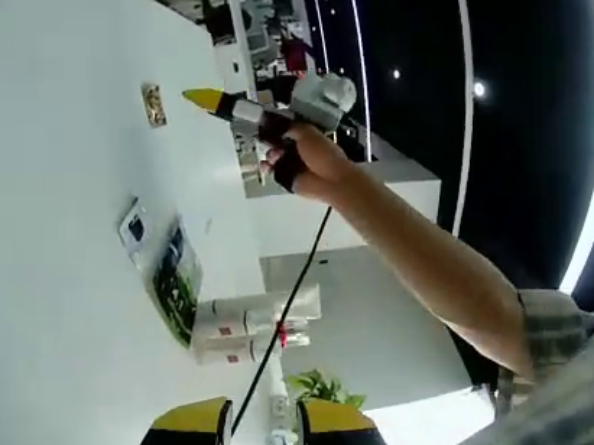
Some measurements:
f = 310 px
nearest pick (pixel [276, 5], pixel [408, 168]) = pixel [408, 168]
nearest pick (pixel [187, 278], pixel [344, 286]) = pixel [187, 278]
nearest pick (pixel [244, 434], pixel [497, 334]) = pixel [497, 334]
